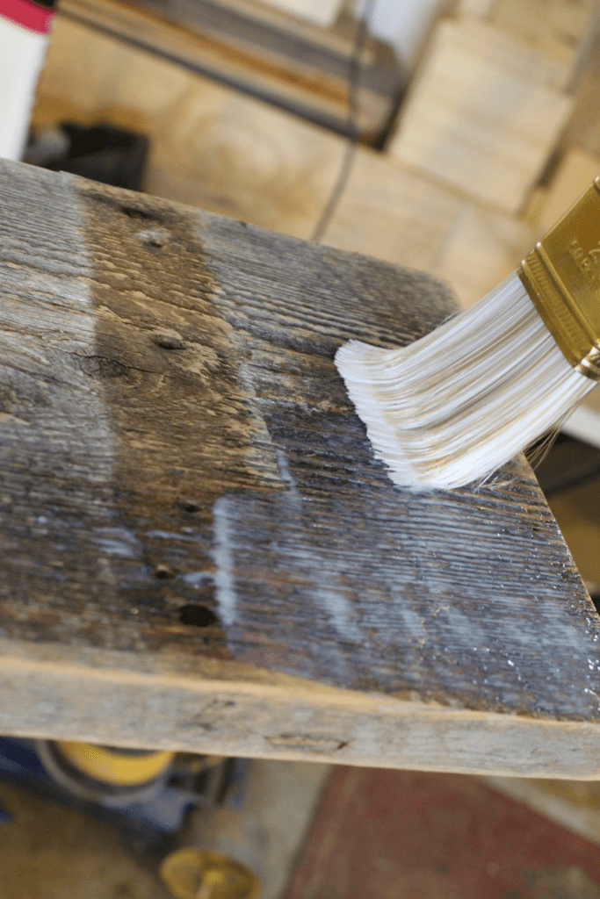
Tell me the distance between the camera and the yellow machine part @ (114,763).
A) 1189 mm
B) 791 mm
B
